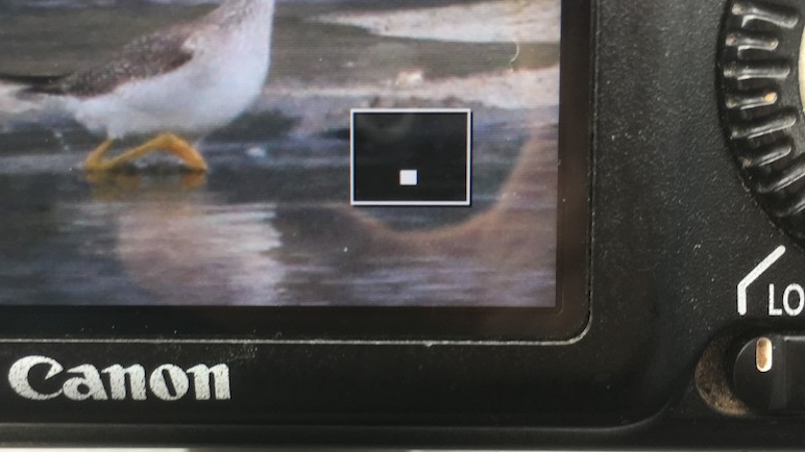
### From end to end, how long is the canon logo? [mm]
~16 mm

